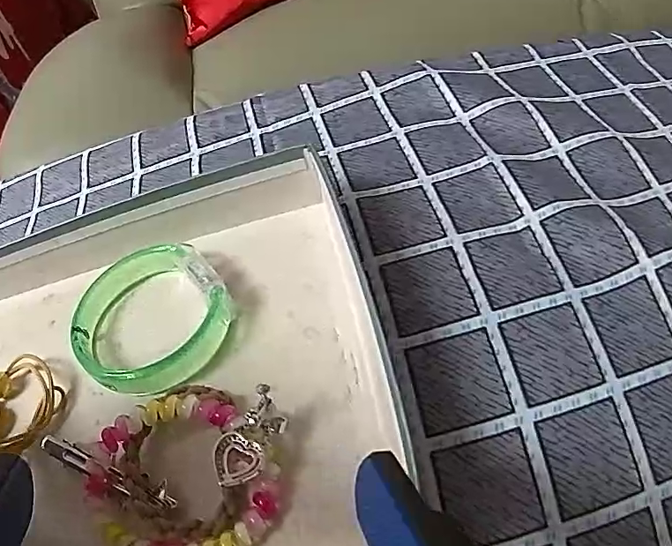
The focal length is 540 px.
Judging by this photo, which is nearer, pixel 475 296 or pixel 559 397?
pixel 559 397

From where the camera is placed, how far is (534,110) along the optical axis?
0.930 feet

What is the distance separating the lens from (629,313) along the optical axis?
0.200 meters

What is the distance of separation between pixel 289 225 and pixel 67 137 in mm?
382

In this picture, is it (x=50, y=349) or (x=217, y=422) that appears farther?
(x=50, y=349)

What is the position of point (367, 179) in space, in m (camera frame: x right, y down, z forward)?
(0.017, -0.047, 0.273)

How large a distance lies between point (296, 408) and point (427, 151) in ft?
0.505

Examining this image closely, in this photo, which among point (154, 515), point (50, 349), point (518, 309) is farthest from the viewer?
point (50, 349)

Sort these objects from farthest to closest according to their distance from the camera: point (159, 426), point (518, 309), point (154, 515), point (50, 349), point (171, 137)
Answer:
point (171, 137) → point (50, 349) → point (518, 309) → point (159, 426) → point (154, 515)

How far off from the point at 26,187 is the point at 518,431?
345 millimetres

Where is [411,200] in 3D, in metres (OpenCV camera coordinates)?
(0.037, -0.034, 0.259)

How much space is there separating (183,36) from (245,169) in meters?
0.608

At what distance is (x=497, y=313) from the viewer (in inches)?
8.29

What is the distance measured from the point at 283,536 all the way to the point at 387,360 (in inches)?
2.67

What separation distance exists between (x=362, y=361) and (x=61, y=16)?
1.317 m

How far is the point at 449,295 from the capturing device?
0.221 meters

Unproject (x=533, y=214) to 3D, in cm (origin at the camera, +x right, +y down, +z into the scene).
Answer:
(9.3, -2.7, 23.9)

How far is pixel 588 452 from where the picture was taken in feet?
0.554

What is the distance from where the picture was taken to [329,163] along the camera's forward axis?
0.288 metres

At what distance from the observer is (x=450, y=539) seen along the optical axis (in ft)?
0.284

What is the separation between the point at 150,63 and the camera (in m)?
0.611

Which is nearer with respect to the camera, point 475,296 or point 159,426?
point 159,426

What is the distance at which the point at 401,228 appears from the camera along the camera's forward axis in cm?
24.8
